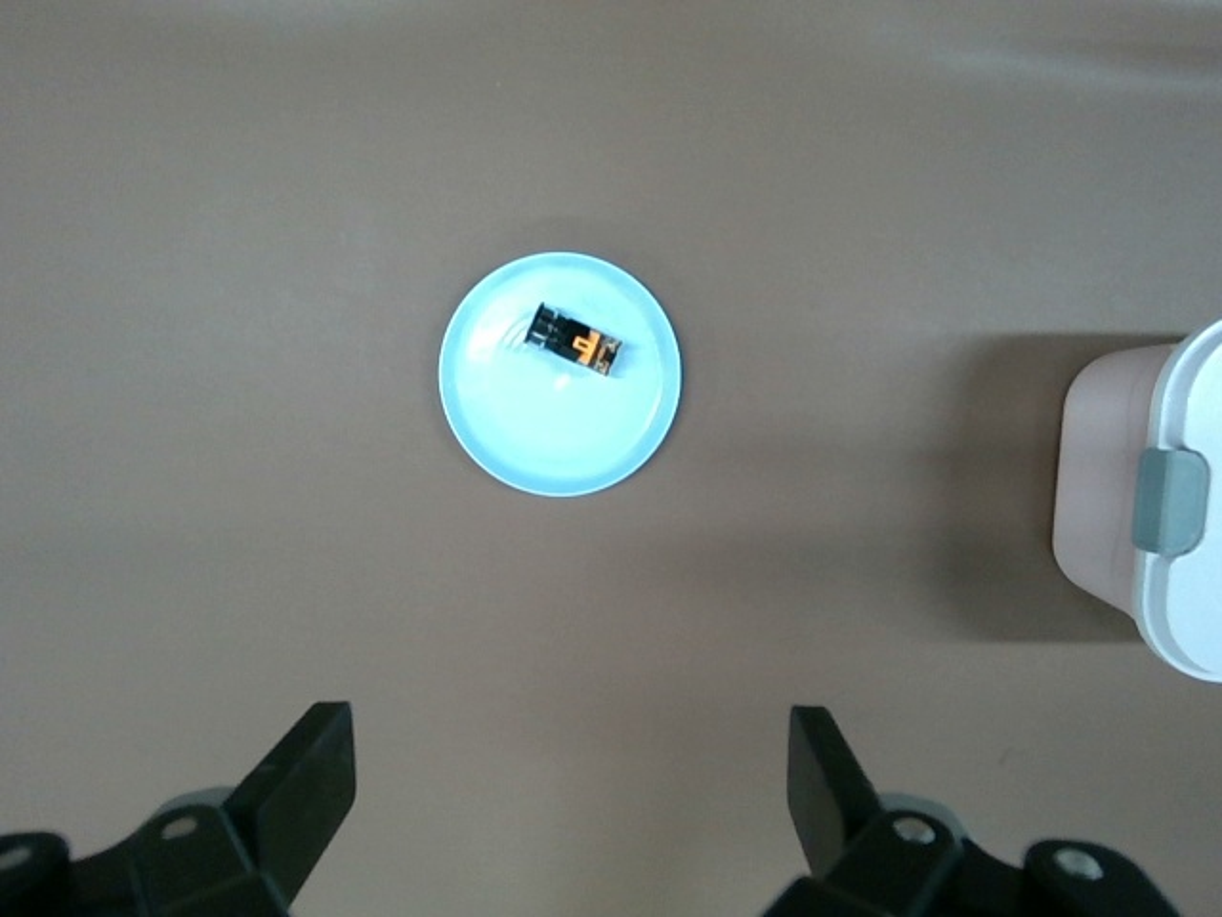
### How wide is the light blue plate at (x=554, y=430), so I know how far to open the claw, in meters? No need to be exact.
Probably around 0.19m.

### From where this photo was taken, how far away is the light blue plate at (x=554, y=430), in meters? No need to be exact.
0.58m.

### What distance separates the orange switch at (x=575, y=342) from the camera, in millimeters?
Its depth is about 544mm.

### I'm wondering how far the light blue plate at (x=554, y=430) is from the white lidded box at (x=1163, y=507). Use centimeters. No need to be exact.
Around 41cm, point to point.

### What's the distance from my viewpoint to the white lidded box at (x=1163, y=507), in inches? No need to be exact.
Its depth is about 18in.

